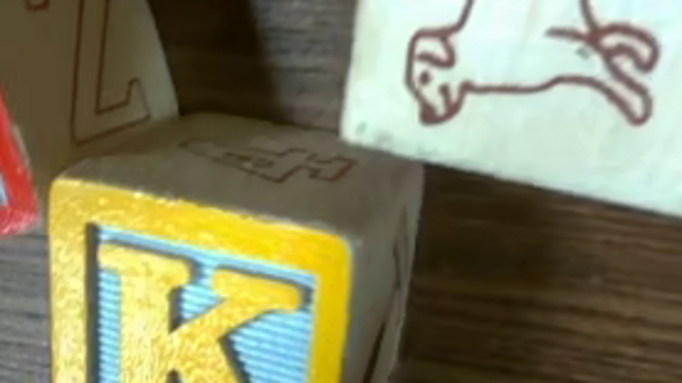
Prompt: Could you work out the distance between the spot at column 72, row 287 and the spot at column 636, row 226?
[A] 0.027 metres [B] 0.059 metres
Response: B

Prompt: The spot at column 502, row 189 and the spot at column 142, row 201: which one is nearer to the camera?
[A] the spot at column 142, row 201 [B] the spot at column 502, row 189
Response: A

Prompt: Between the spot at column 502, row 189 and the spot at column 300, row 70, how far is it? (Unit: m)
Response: 0.027 metres

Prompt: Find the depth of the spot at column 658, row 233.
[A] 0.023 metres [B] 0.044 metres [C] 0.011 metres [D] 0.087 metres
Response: D

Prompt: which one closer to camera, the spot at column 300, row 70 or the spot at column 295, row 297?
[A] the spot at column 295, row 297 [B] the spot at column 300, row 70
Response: A

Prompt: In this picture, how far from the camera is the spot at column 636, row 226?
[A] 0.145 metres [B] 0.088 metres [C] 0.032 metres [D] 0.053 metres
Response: B

